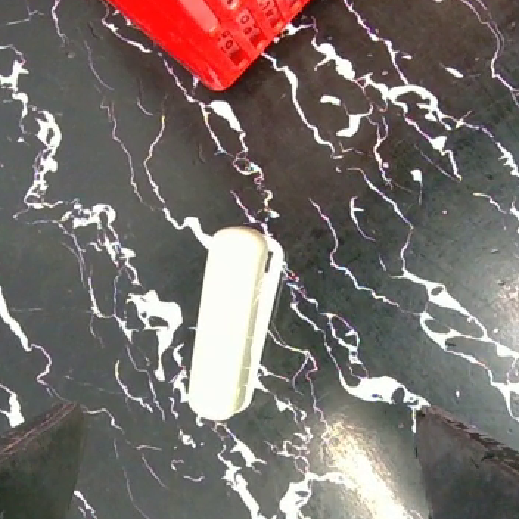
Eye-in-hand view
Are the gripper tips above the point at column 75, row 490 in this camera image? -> yes
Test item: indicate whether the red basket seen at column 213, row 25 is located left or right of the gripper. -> left
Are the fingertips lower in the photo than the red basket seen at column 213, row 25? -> yes
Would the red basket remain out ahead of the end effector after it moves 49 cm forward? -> no
